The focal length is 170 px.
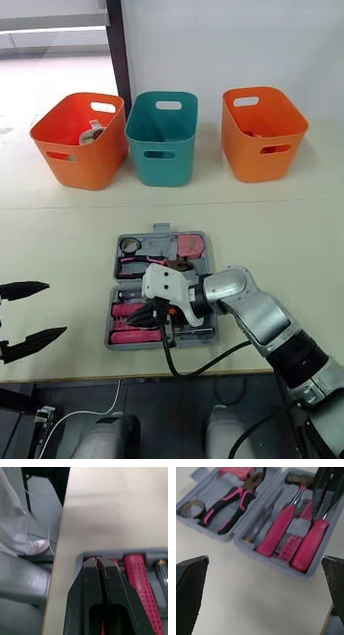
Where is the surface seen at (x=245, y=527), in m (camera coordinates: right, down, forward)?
(-0.022, -0.035, 0.249)

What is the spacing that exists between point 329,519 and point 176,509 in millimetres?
252

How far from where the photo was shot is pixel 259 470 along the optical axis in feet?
1.090

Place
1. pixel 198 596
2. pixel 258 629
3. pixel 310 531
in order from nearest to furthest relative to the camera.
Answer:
pixel 198 596
pixel 258 629
pixel 310 531

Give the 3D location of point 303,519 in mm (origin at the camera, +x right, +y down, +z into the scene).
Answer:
(66, -48, 256)

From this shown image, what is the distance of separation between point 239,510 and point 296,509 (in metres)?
0.093

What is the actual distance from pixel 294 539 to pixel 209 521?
0.457 ft

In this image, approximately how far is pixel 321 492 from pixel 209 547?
0.171 m

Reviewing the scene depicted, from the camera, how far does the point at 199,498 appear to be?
0.298 metres

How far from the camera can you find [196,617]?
7.7cm

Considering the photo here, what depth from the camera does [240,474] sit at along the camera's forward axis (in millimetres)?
312

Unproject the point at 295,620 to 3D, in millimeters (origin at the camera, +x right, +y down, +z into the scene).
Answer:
(42, 82, 199)

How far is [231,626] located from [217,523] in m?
0.154

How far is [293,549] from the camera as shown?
23.1cm

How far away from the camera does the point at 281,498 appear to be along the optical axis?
0.281 metres

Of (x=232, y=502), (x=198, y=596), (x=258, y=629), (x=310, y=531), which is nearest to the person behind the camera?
(x=198, y=596)

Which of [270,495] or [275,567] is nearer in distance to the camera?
[275,567]

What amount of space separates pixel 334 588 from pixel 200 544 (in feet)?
0.698

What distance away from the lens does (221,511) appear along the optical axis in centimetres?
27.8

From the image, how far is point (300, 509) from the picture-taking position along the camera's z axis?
0.897ft

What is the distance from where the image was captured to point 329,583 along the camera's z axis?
0.097m

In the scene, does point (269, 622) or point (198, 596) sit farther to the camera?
point (269, 622)

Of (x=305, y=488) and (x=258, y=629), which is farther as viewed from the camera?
(x=305, y=488)
